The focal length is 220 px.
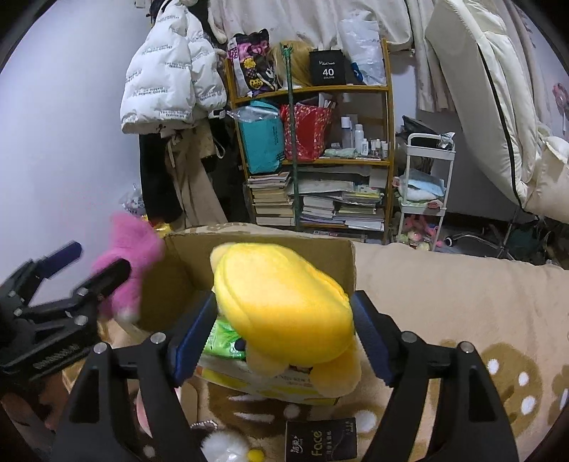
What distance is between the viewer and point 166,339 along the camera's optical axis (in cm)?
6.9

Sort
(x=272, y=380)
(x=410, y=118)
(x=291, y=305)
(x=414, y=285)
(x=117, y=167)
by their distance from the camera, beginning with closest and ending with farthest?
1. (x=291, y=305)
2. (x=272, y=380)
3. (x=414, y=285)
4. (x=410, y=118)
5. (x=117, y=167)

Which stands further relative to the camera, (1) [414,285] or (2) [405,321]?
(1) [414,285]

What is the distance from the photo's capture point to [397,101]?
83.6 cm

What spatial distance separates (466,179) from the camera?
877mm

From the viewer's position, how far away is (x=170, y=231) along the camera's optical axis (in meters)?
1.014

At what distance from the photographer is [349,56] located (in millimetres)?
630

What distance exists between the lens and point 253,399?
18.6cm

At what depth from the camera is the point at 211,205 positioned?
41.07 inches

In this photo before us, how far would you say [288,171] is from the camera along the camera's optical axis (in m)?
0.965

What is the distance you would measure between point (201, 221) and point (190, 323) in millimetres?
1093

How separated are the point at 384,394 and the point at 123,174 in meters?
1.287

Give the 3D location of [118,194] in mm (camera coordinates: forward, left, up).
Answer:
(890, 858, 214)

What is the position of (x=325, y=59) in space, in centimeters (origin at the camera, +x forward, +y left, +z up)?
(64.7, -16.7, 69.7)

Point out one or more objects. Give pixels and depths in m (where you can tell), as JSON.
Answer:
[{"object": "pink toy", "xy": [132, 256]}, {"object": "open box", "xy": [185, 259], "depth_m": 0.293}, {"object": "blanket", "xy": [462, 302], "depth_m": 0.233}, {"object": "yellow plush toy", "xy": [285, 302], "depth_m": 0.097}]

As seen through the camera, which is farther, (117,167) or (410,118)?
(117,167)

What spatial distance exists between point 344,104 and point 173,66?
2.666 ft

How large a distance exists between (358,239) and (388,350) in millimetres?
1003
